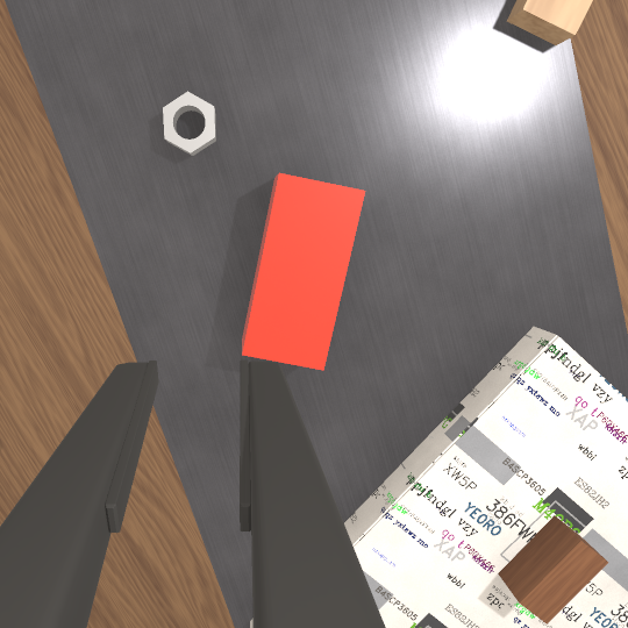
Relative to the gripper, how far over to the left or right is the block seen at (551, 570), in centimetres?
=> 17.0 cm to the right.
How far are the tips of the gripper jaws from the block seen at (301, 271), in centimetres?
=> 15.5 cm.
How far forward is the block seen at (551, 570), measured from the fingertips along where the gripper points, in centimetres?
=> 9.3 cm.
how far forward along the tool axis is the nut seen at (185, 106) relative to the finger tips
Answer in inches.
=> 7.3 in.
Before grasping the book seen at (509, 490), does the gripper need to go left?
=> Nope.
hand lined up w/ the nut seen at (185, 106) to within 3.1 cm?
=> Nope.
